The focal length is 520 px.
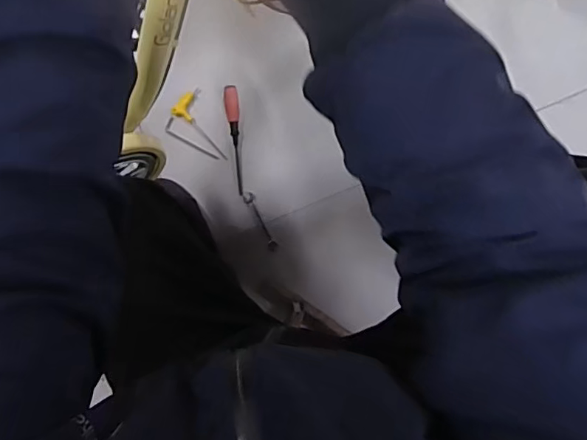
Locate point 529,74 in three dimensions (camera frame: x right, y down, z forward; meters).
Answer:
(0.422, -0.261, 0.965)

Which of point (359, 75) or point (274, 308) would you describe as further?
point (274, 308)

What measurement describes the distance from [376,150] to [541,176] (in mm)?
97

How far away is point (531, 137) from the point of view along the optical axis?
1.058ft

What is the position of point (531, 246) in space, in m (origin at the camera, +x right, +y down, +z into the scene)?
(0.130, 0.014, 0.293)

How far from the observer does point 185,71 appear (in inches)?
38.25

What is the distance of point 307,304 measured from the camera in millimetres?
972

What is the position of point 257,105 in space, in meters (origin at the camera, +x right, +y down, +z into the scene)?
(-0.067, -0.211, 0.957)

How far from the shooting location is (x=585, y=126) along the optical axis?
0.965m

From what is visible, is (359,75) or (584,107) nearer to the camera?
(359,75)

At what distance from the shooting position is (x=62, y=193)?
11.06 inches

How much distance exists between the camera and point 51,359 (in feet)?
0.914

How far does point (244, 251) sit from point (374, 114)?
0.713m

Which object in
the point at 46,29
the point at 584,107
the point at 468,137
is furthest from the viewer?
the point at 584,107

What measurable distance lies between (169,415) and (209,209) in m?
0.678

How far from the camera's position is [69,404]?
28.4 cm

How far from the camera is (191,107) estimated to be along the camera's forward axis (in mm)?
983

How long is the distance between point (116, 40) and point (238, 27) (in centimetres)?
66.8

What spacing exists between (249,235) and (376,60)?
28.40 inches

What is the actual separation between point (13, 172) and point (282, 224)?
723mm

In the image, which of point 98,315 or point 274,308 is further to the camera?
point 274,308

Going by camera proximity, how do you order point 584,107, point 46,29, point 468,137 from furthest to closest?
point 584,107 → point 468,137 → point 46,29

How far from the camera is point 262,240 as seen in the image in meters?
0.990
